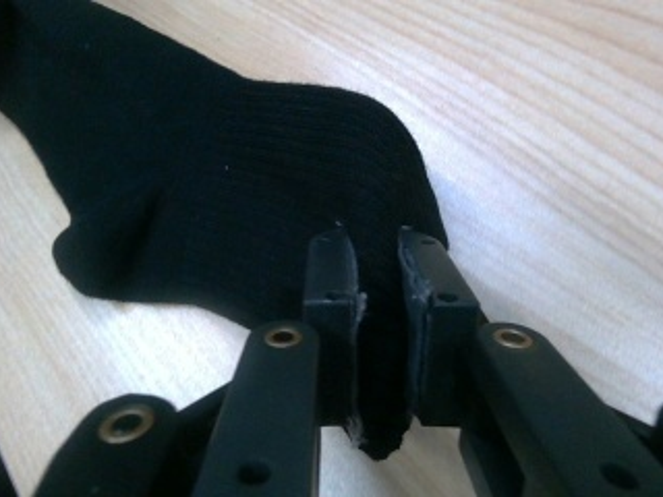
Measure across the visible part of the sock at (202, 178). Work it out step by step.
True size ≈ 8.7 cm
Opposite edges: (132, 302), (257, 82)
Size in the image = √((257 − 132)² + (302 − 82)²) = 253 px
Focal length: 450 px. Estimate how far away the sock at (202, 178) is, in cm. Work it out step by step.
Depth = focal length × true size / size in the image = 450 × 8.7 / 253 = 15.5 cm
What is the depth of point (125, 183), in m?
0.168
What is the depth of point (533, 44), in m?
0.164
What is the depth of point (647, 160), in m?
0.137
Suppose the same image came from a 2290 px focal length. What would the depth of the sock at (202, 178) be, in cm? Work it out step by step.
Depth = focal length × true size / size in the image = 2290 × 8.7 / 253 = 78.7 cm
